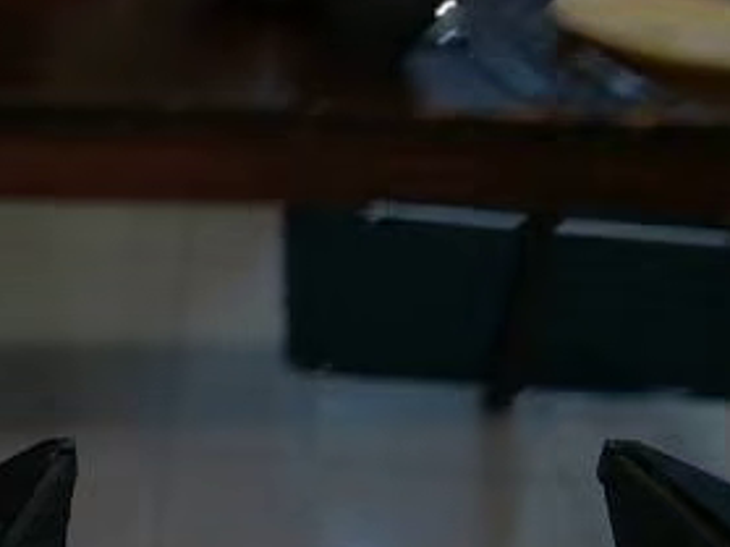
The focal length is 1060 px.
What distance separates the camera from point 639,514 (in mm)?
104

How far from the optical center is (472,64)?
28.17 inches

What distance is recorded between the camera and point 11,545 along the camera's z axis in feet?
0.275

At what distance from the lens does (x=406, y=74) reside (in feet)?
2.217

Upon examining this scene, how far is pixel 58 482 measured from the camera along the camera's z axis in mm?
106

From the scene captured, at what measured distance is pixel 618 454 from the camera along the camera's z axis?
115mm

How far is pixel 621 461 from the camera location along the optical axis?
113 millimetres

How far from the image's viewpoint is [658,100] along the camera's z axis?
693 millimetres
